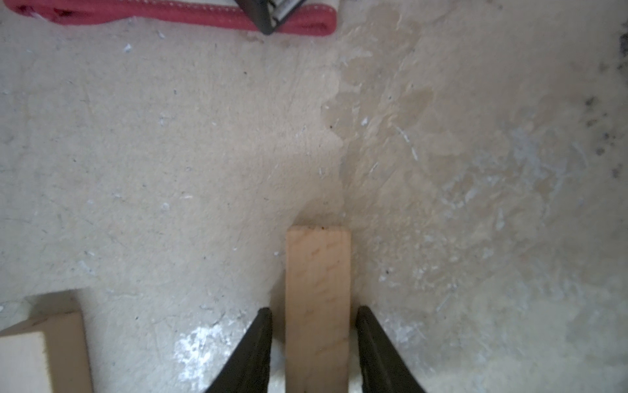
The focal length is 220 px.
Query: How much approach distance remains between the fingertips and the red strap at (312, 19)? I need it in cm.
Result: about 4.6cm
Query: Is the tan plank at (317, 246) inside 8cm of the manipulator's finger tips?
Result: yes
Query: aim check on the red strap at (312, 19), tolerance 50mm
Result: no
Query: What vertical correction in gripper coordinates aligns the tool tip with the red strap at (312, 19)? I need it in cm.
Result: up by 10.6cm
